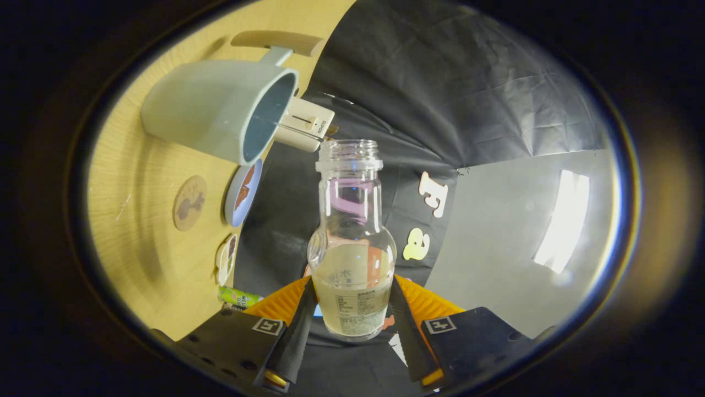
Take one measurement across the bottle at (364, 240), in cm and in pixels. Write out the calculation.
Physical size: about 5.5 cm
Endpoints: (311, 235), (395, 244)
Size in pixels = sqrt((395 - 311)^2 + (244 - 235)^2) = 84 px
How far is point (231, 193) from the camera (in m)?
0.336
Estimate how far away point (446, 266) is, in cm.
144.4
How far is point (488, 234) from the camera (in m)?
1.220
